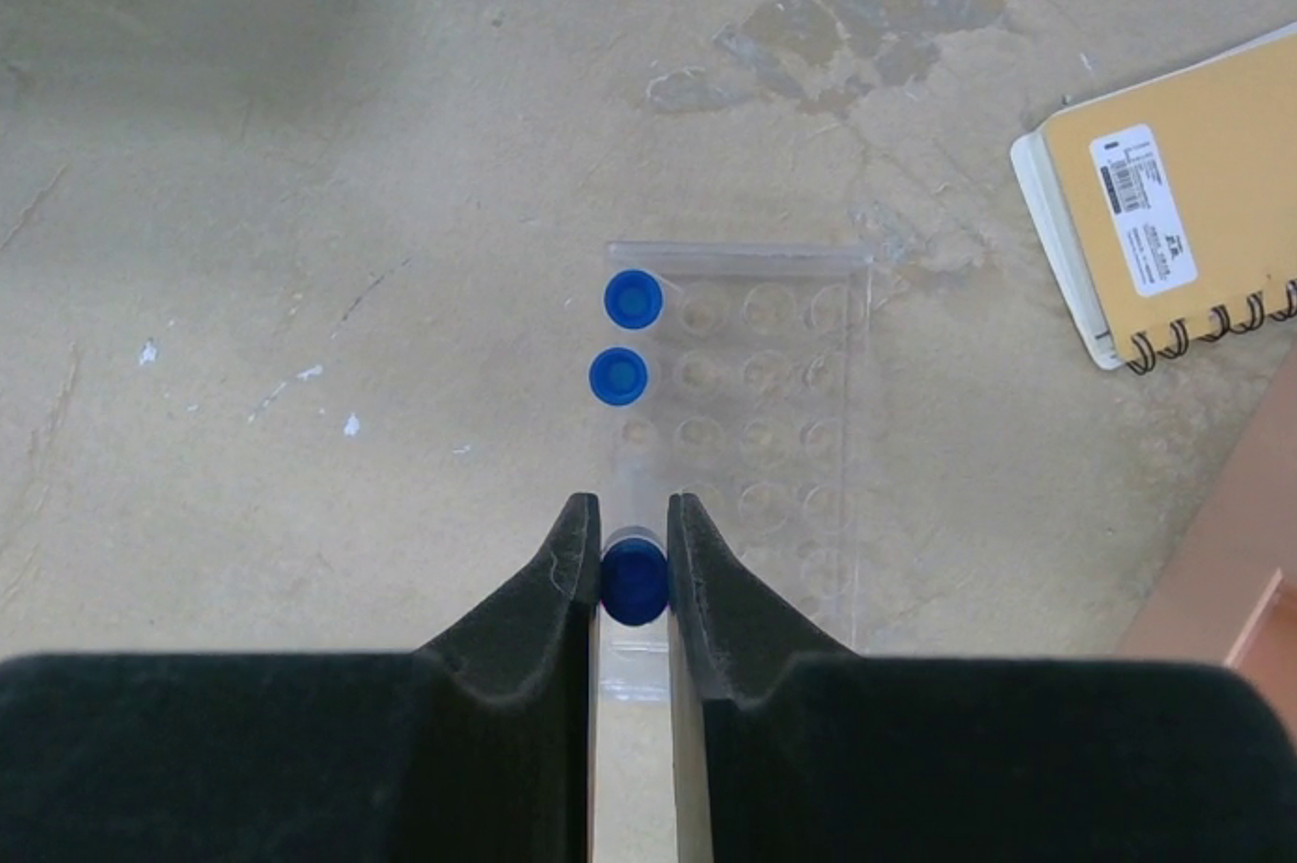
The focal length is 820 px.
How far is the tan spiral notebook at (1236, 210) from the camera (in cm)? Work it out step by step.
True size: about 8.2 cm
Edges: (1185, 70), (1277, 319)
Size in the image = sqrt((1277 - 1185)^2 + (319 - 70)^2) = 265 px
Depth = focal length * true size / size in the image = 820 * 8.2 / 265 = 25.4 cm
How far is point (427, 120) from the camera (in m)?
0.257
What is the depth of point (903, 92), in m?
0.255
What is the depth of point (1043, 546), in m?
0.267
